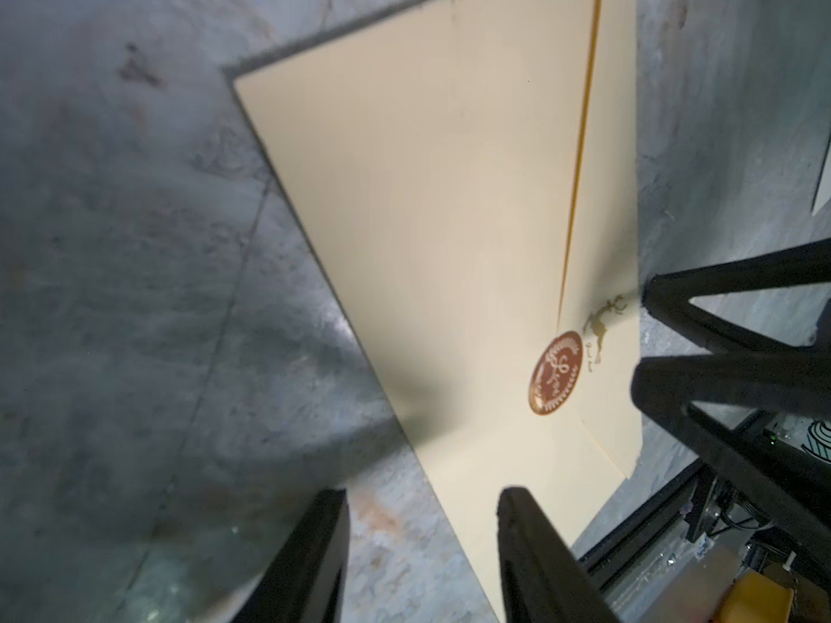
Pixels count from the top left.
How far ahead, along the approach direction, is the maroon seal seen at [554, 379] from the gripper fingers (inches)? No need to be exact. 2 in.
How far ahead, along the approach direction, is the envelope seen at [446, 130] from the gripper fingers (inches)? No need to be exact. 1 in.
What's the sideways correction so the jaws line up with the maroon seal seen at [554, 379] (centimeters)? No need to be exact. Right by 5 cm.
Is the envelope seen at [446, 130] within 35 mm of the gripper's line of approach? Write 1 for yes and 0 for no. 0
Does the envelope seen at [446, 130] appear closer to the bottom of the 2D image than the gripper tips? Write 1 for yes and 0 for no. 0.
